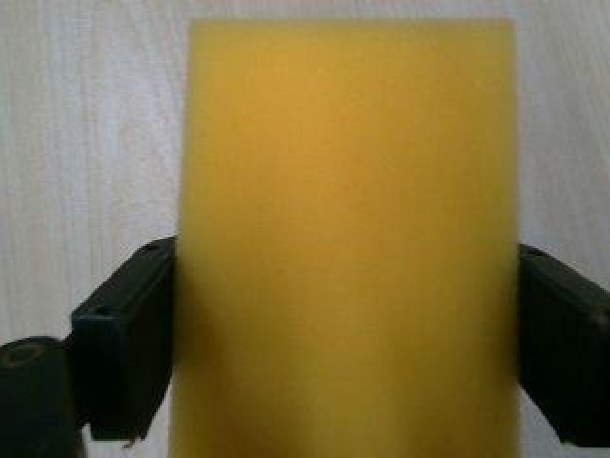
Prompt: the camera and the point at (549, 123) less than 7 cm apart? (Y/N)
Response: N.

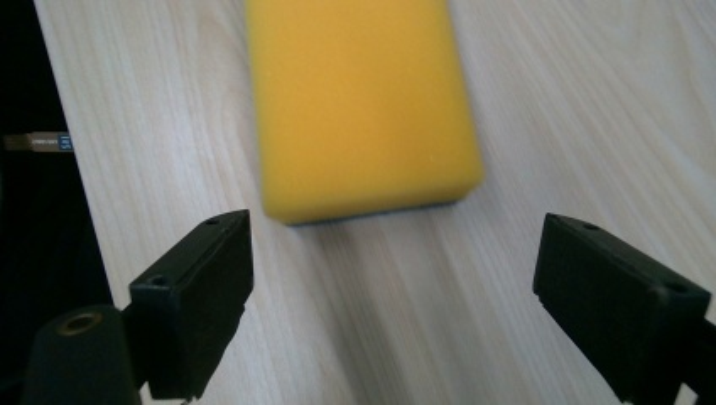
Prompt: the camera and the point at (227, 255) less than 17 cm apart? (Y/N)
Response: Y.

